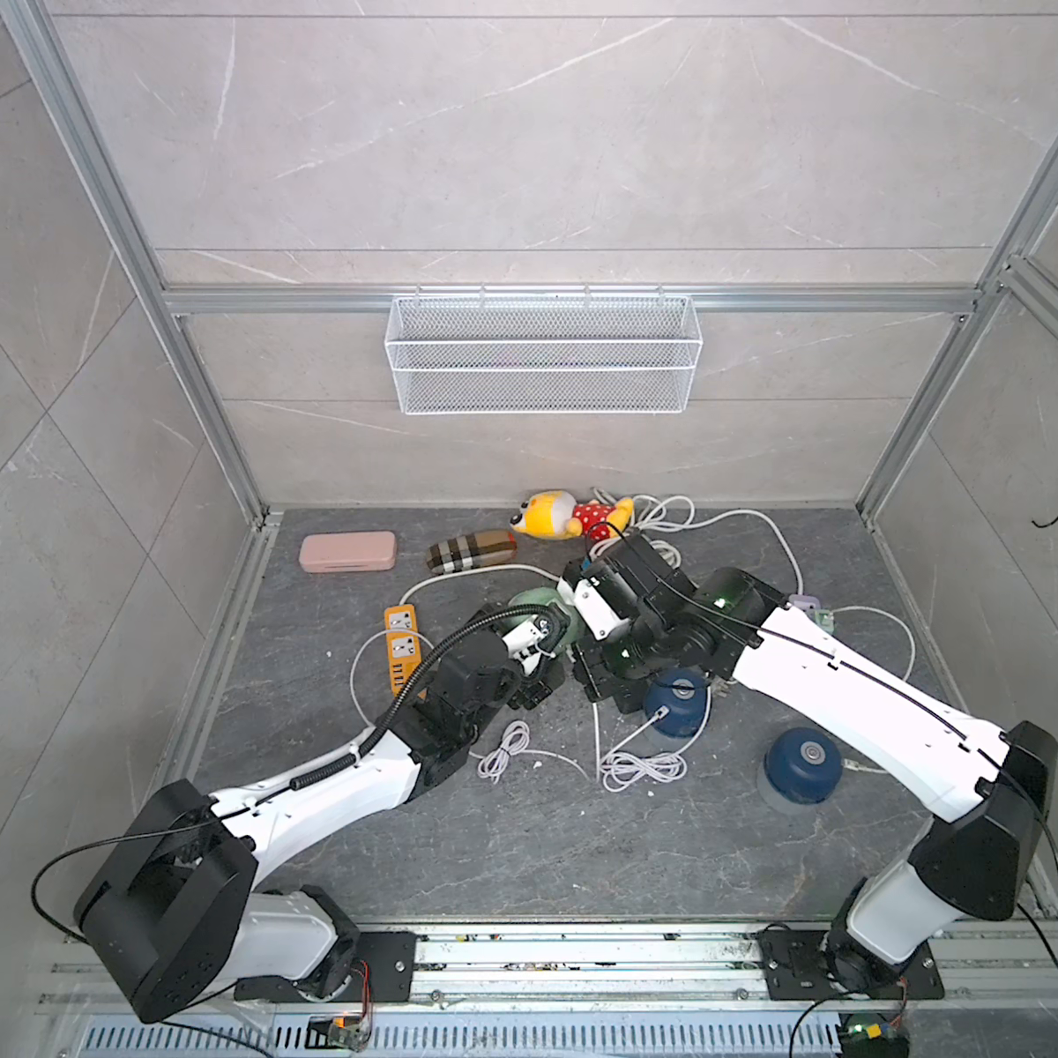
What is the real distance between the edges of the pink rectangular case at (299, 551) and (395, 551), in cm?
17.0
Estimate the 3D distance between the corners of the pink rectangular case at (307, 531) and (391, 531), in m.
0.16
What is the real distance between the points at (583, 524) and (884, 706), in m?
0.70
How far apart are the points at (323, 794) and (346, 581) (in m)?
0.65
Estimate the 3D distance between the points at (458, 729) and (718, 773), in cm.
44.8
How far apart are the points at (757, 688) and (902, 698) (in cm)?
10.1
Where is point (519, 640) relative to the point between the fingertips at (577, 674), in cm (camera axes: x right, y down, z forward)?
-6.7, -4.3, -3.0
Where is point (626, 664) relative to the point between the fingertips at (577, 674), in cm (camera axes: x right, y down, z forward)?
4.1, -3.1, -12.5
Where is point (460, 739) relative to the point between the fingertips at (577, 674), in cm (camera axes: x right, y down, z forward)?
-12.4, 4.5, -11.7
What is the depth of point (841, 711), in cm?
47.5
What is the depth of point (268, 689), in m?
0.99
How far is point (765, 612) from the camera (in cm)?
51.5
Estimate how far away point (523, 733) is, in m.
0.93
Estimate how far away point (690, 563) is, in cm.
115.3
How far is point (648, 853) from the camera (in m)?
0.84
